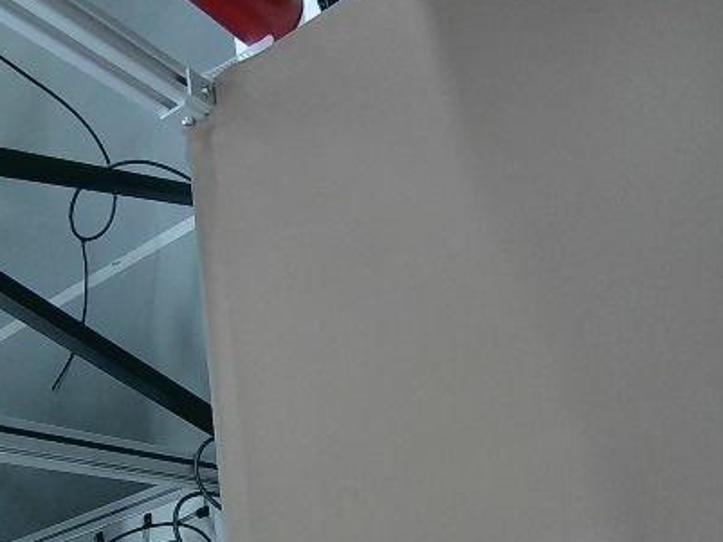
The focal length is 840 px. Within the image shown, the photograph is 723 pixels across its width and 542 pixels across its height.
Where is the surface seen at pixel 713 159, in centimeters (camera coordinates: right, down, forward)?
(15.7, -5.0, 37.3)

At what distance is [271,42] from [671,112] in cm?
28.5

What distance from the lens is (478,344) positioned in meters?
0.413

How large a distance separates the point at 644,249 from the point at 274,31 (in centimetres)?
32.5

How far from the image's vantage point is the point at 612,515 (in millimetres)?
355

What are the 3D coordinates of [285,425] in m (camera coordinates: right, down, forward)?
(-0.042, 0.086, 0.464)

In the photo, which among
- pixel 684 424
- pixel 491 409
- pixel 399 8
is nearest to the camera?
pixel 684 424

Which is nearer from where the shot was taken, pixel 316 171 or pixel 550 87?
pixel 550 87

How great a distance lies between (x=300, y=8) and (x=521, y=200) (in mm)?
261

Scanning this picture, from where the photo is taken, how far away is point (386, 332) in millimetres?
445

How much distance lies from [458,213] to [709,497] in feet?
0.610

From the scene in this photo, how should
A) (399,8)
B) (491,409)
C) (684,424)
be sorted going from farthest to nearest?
1. (399,8)
2. (491,409)
3. (684,424)

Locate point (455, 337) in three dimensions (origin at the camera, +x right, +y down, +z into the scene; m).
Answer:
(0.047, 0.034, 0.422)

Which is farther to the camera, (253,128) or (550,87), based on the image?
(253,128)

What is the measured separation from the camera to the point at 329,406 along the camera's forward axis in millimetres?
453

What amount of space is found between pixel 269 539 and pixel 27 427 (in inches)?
27.34

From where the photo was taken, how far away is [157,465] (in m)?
1.263

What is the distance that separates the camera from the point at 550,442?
0.378 metres

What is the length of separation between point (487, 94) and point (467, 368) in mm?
147

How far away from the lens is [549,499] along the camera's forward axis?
0.371 metres

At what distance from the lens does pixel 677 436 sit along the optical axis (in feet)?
1.144

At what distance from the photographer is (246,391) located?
48.8 cm

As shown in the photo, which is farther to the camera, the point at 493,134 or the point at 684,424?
the point at 493,134
